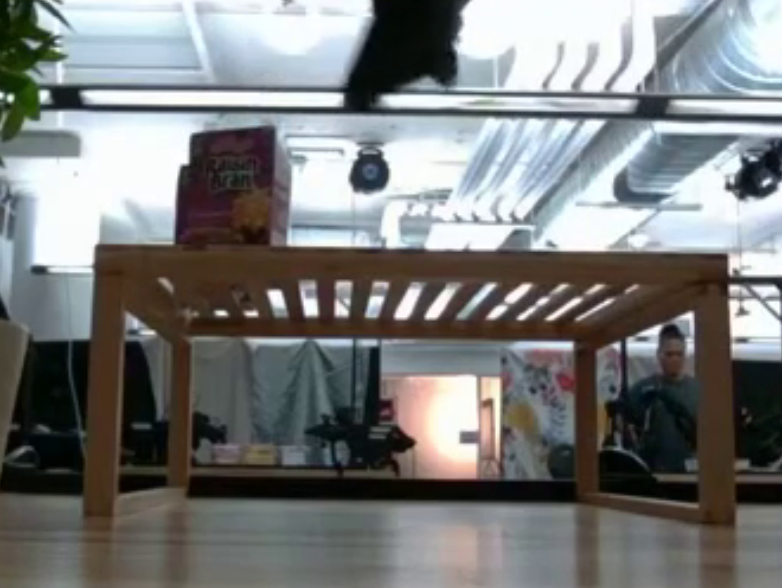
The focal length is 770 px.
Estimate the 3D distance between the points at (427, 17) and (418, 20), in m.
0.010
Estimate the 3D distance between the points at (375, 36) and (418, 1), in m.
0.040
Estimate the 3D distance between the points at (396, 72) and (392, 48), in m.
0.039
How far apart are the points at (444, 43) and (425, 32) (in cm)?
9.4
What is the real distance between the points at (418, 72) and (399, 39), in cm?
4.8
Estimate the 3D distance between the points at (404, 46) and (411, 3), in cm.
2.8
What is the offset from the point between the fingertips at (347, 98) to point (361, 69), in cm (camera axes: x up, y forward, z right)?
1.3, -2.0, 1.0
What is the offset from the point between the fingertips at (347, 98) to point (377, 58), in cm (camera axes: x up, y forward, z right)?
2.0, -2.6, 2.2
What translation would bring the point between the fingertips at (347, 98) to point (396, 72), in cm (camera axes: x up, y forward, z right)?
2.3, 0.7, 3.8
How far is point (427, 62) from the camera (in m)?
0.593
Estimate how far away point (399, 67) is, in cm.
59.6
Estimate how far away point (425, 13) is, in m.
0.533
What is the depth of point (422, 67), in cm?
59.4
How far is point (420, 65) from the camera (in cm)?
59.4
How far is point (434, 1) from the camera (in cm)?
54.0
